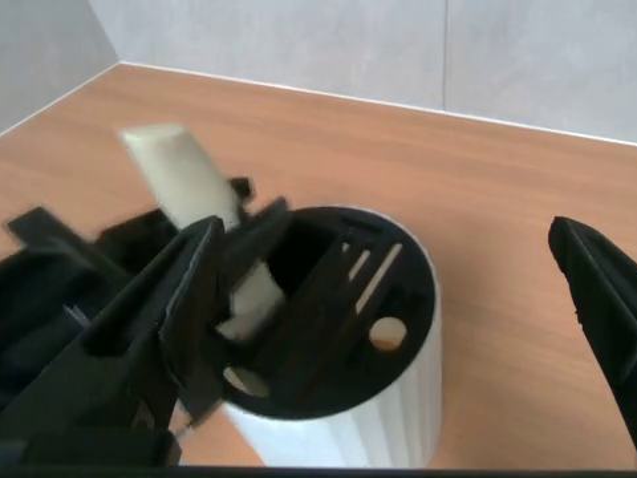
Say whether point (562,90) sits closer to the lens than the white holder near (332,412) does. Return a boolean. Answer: false
